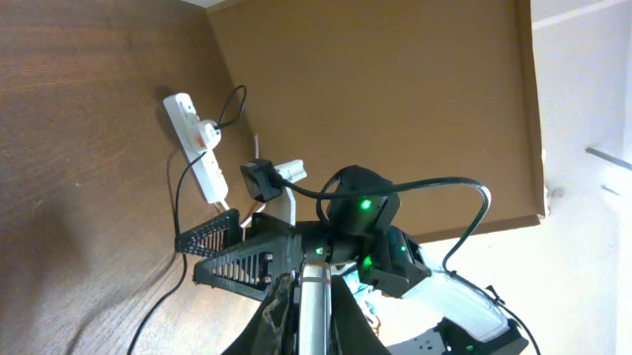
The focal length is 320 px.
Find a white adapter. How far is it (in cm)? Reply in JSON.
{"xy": [198, 134], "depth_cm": 54.2}
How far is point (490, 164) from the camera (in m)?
0.94
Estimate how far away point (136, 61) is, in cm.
49.9
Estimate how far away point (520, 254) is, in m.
2.71
